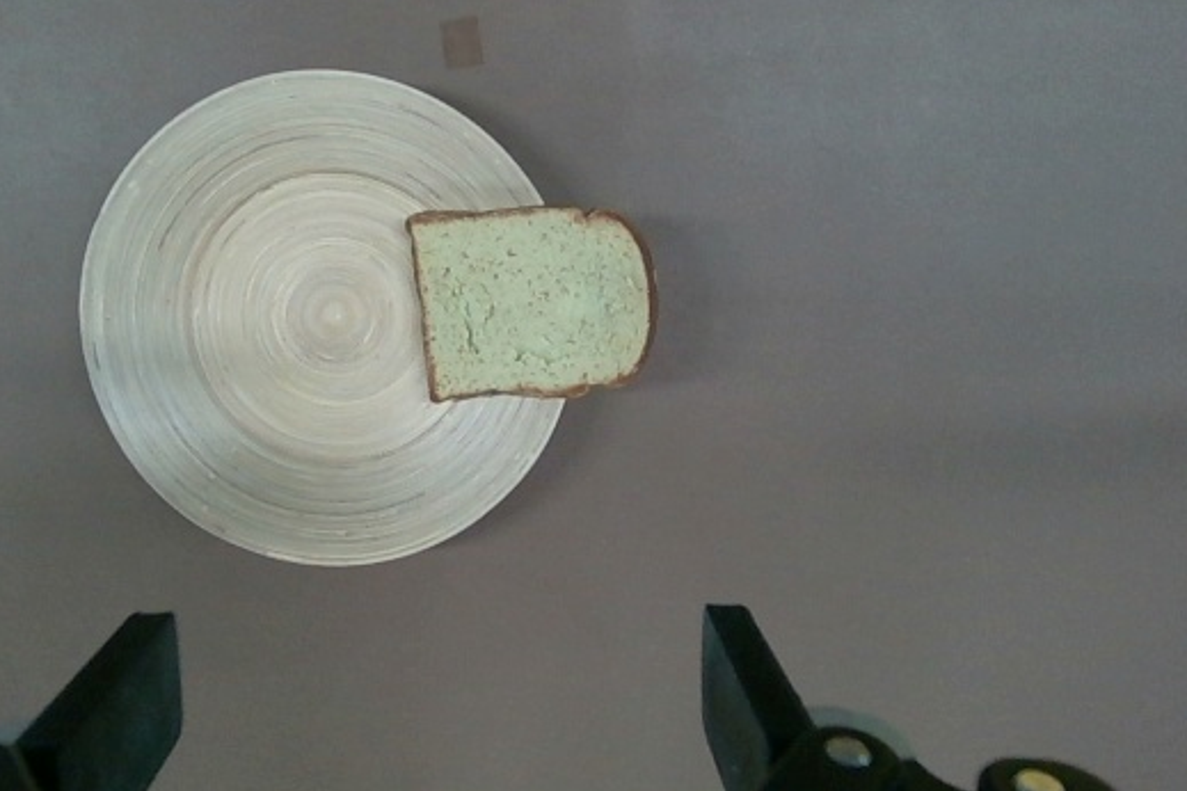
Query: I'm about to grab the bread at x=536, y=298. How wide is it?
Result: 14.0 centimeters
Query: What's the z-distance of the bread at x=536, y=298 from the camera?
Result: 51.5 centimeters
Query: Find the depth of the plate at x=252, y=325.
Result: 56.7 centimeters
